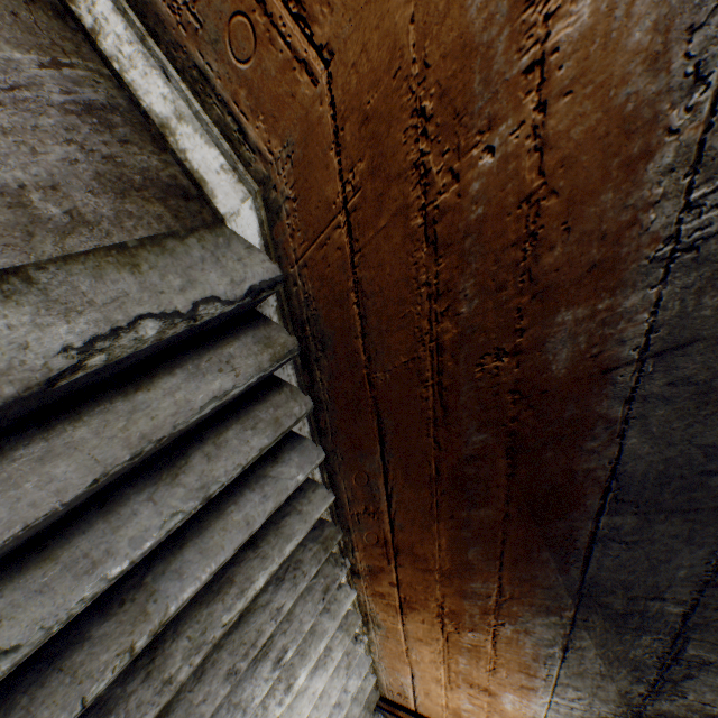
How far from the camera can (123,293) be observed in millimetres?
1000

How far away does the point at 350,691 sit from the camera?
2629 mm

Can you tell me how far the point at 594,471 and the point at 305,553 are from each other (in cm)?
149

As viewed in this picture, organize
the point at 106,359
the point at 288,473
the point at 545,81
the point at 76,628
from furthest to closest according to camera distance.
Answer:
the point at 288,473, the point at 76,628, the point at 106,359, the point at 545,81

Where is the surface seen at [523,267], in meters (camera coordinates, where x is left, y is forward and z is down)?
(-0.41, 0.90, -0.23)

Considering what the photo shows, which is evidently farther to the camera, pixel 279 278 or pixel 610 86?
pixel 279 278

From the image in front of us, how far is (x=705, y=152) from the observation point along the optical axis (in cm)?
64

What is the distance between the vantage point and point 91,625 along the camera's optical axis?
109 centimetres

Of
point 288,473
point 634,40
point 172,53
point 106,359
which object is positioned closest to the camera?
point 634,40

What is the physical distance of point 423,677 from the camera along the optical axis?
7.96 feet

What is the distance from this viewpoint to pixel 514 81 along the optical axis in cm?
75

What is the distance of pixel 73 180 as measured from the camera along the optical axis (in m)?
1.05

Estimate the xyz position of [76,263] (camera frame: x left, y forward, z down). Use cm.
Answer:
(75, 96, -26)

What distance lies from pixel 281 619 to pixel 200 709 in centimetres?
43

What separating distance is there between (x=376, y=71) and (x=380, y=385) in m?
0.95

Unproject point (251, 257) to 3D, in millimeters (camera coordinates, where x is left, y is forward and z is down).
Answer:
(393, 1316, -372)

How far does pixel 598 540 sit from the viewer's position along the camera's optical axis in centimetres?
115

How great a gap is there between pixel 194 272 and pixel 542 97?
103cm

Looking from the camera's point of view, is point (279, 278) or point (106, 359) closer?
point (106, 359)

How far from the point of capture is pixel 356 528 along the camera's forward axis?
6.57ft

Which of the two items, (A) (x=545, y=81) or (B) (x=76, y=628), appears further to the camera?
(B) (x=76, y=628)

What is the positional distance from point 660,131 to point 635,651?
1.64 metres

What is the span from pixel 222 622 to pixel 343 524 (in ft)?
2.55
